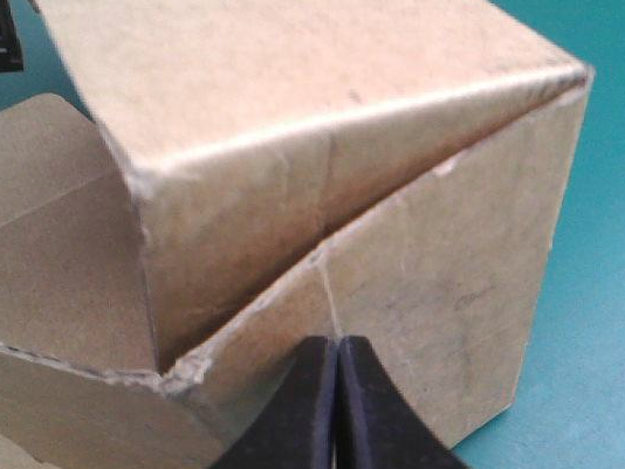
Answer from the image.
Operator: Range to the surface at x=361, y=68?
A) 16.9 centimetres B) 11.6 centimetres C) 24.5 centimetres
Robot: B
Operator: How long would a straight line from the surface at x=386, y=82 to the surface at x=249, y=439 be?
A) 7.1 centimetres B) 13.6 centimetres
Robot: A
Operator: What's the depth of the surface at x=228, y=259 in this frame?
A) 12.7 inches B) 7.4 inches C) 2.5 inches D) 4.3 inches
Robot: D
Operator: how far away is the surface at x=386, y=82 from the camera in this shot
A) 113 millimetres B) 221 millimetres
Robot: A
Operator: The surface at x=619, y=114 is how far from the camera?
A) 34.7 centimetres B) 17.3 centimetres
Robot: A
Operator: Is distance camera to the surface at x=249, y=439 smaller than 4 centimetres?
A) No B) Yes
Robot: A
